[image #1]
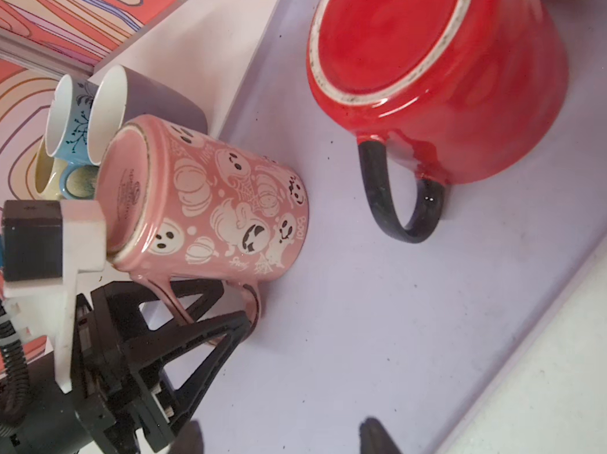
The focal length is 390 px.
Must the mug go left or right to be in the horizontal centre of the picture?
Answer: left
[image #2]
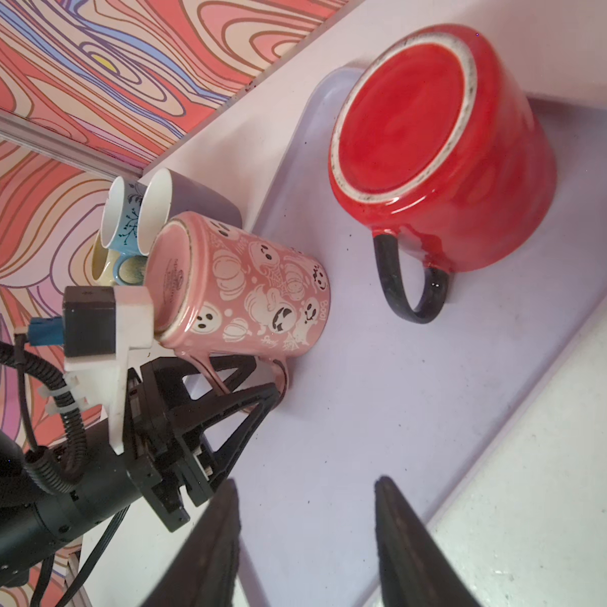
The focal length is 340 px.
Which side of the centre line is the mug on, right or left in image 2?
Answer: right
